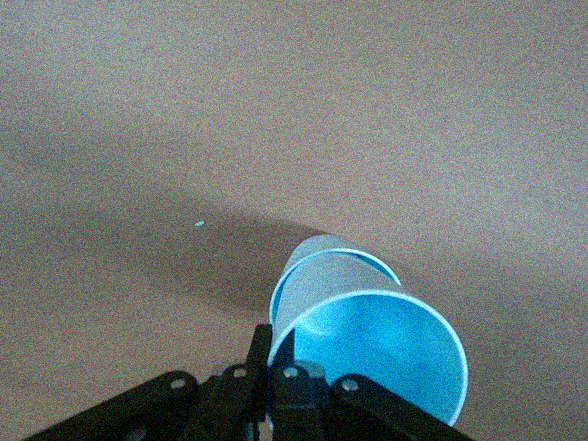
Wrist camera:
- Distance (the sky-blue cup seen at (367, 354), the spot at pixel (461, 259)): 0.131 m
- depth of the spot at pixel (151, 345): 0.286 m
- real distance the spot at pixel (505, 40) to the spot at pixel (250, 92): 0.182 m
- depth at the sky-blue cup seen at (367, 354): 0.192 m
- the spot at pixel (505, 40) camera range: 0.247 m
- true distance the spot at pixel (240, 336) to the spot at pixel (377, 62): 0.231 m
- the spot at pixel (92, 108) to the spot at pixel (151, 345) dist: 0.186 m
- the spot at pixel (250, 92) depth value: 0.251 m
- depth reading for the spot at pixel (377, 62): 0.248 m
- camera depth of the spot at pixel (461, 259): 0.276 m
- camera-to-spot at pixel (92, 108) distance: 0.251 m
